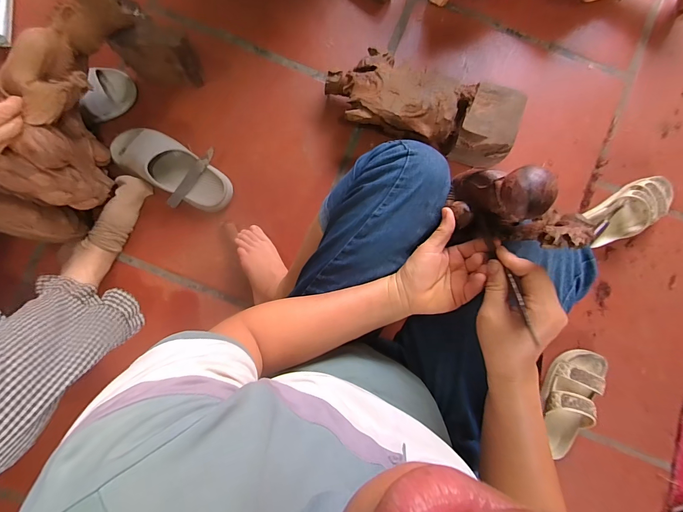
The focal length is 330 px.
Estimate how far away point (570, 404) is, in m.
0.62
